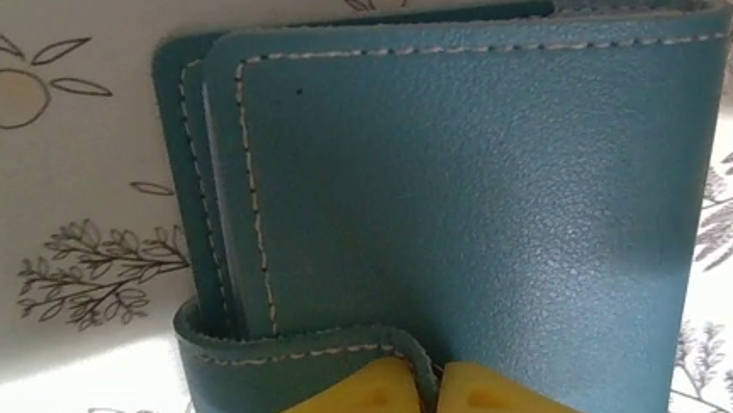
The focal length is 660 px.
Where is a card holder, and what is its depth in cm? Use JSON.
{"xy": [431, 187], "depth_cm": 8.5}
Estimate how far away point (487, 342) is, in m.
0.096
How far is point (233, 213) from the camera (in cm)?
8.4
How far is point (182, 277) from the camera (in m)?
0.101
